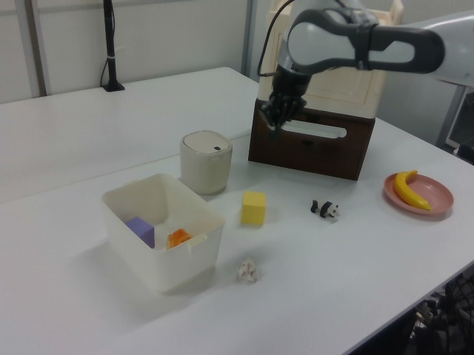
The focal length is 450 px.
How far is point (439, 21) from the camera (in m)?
0.638
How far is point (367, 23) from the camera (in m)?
0.770
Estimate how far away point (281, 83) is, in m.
0.913
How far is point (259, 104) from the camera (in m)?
0.944
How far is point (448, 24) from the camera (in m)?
0.623
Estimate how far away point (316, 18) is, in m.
0.718
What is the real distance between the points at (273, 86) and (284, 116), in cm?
8.3
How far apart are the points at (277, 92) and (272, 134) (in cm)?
11.7
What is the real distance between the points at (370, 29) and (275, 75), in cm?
28.7
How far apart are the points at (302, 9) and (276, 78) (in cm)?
15.1
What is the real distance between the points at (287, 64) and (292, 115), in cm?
15.0
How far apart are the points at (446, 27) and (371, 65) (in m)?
0.111
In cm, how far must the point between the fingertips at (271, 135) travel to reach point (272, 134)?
1.9
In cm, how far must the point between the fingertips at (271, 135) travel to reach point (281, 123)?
4.1
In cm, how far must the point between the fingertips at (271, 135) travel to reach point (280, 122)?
4.3
